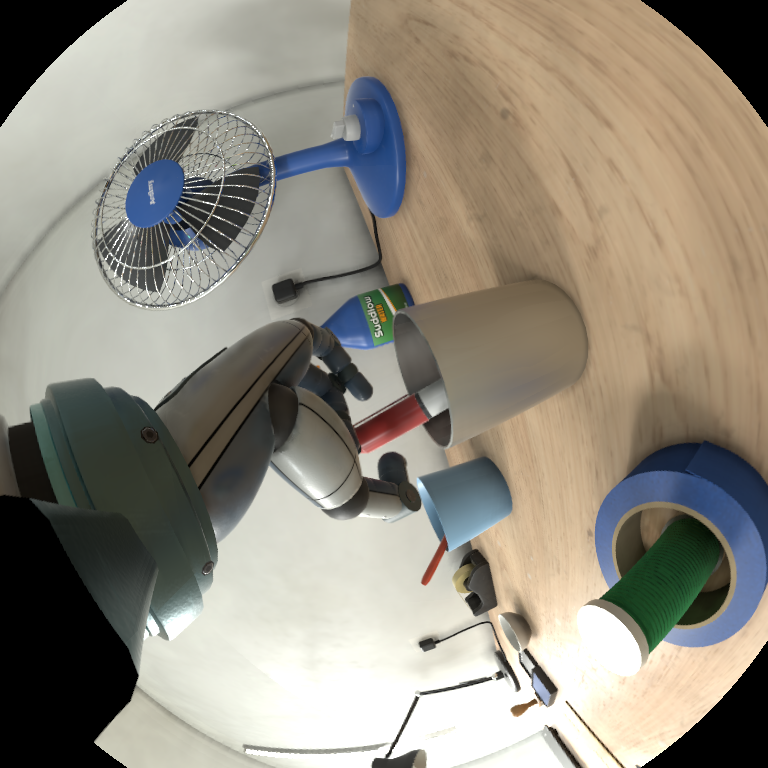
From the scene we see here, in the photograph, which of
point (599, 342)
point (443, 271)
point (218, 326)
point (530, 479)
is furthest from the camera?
point (218, 326)

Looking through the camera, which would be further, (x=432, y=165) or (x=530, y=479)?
(x=530, y=479)

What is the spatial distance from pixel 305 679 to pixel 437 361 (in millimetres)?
982

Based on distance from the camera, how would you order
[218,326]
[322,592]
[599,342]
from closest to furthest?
[599,342]
[218,326]
[322,592]

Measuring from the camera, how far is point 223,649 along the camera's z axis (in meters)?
0.429

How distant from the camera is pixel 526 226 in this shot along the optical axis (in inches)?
5.16

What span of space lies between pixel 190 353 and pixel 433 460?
500 mm

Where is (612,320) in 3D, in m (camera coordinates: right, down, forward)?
(0.110, -0.031, 0.100)

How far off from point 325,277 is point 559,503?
0.460m

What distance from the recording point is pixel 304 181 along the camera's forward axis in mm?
456

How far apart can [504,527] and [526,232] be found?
338mm

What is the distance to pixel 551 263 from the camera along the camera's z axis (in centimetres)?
12.6

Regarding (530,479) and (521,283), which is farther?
(530,479)

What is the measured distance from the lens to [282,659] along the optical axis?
45.3cm

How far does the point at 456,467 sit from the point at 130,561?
0.321m

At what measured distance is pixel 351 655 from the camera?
47.8 cm

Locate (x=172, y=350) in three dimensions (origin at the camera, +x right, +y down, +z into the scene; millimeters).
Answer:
(-408, -65, 427)

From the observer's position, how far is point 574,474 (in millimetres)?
158

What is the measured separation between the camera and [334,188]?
46.4 centimetres

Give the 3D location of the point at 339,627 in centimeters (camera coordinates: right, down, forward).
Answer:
(-10.5, 57.5, 47.4)

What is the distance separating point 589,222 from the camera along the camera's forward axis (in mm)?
89

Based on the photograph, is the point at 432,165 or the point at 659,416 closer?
the point at 659,416

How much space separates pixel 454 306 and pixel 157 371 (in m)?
0.566
